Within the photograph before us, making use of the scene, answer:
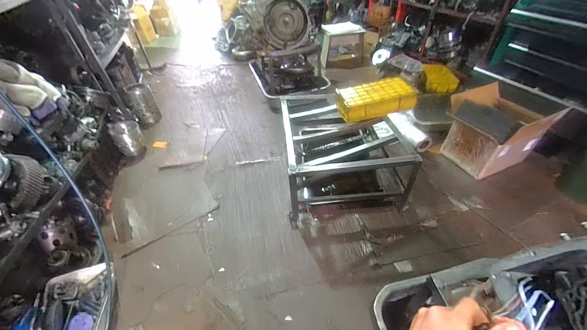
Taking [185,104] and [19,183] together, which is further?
[185,104]

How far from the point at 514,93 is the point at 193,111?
1.989 m

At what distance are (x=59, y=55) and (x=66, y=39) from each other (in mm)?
101

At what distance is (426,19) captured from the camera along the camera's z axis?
86.20 inches

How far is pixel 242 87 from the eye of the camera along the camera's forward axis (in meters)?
2.138

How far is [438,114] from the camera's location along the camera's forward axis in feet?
5.528

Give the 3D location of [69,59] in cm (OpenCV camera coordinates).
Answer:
(-124.7, -58.7, 138.0)

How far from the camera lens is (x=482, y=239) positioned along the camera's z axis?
3.170 feet

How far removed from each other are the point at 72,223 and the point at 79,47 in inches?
36.77

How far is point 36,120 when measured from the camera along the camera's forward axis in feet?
2.964

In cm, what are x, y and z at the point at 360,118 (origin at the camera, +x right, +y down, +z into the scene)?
(31.4, -21.9, 116.7)

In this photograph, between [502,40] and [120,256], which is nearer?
[120,256]

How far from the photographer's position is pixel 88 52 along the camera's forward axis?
1.357 metres

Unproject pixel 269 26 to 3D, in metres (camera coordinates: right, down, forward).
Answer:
(-0.174, -0.999, 1.790)

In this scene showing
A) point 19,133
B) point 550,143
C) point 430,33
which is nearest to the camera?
point 19,133

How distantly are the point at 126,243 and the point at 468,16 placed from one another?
8.584ft

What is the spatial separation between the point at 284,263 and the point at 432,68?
180.9 cm

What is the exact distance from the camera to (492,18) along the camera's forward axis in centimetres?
172.4

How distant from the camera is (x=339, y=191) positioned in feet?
4.912

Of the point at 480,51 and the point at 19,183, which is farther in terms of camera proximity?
the point at 480,51

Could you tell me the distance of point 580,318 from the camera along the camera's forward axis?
1.129ft

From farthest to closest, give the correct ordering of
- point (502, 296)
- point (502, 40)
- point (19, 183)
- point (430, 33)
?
point (430, 33), point (502, 40), point (19, 183), point (502, 296)

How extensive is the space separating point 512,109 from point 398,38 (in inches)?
62.13
